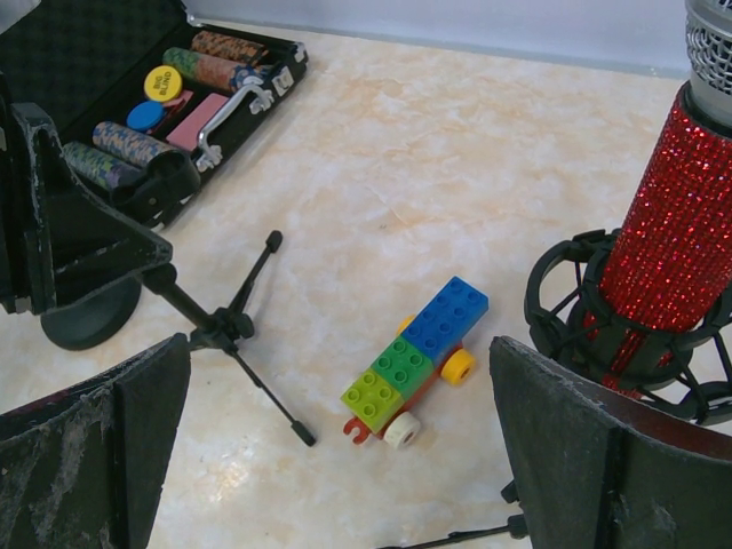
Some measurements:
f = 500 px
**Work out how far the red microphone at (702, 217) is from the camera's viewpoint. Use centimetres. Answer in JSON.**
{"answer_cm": 14.8}

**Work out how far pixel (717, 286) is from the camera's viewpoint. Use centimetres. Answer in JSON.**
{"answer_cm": 16.9}

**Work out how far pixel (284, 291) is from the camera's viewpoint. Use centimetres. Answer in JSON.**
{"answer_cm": 46.9}

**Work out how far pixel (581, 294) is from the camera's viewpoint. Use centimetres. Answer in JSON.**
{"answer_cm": 20.7}

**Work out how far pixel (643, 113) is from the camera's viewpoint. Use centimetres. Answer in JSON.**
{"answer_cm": 48.4}

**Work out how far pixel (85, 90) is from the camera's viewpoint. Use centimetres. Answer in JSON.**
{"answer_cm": 63.6}

